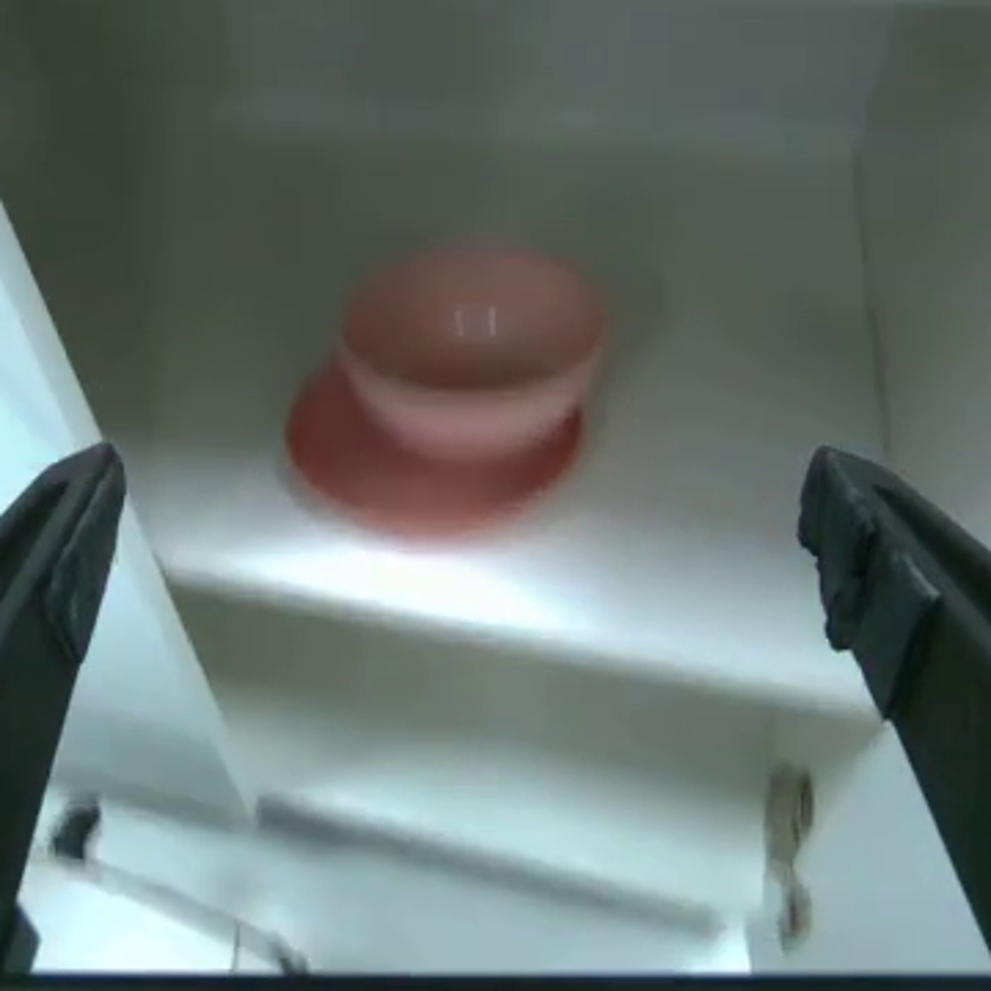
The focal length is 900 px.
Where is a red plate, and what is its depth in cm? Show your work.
Location: (414, 496)
Opposite edges: (286, 436), (551, 484)
Apparent size = √((551 - 286)² + (484 - 436)²) = 269 px
True size ≈ 15.0 cm
Depth = focal length · true size / apparent size = 900 · 15.0 / 269 = 50.2 cm
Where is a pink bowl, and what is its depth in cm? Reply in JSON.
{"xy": [474, 326], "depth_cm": 52.8}
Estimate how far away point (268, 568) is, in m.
0.472
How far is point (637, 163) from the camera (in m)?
0.675
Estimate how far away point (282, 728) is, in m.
0.711
